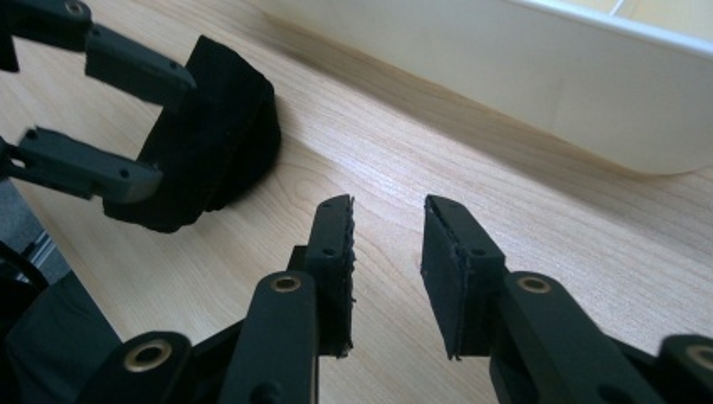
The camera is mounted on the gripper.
**Please report the distance between the lens and the spot at (547, 194). No need to be exact.**
As far as I can tell, the spot at (547, 194) is 0.16 metres from the camera.

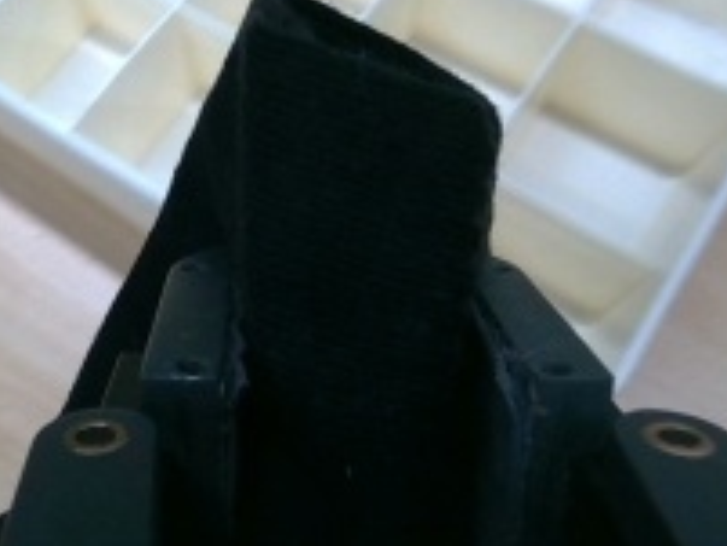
**Please report the distance between the lens and the spot at (370, 504). No need to be exact.**
As far as I can tell, the spot at (370, 504) is 0.08 metres from the camera.

